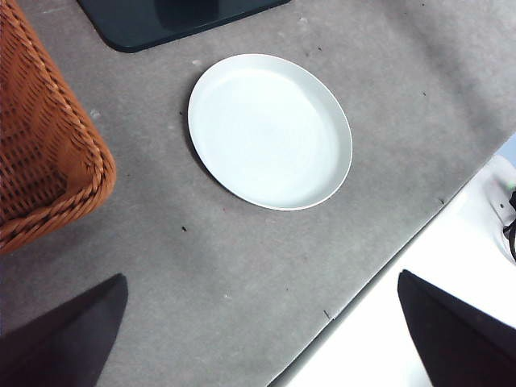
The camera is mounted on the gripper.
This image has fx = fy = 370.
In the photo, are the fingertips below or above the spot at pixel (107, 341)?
Above

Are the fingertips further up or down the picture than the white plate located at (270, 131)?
Down

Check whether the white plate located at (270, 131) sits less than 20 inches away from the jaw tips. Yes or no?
Yes

